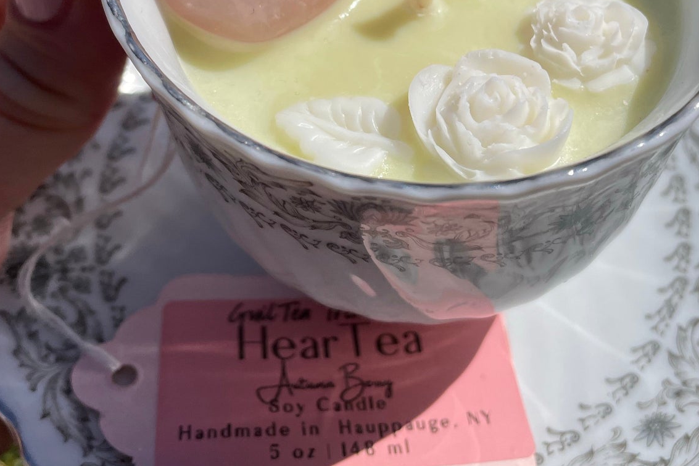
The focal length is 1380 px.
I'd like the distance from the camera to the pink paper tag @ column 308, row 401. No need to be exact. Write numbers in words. twenty-one centimetres
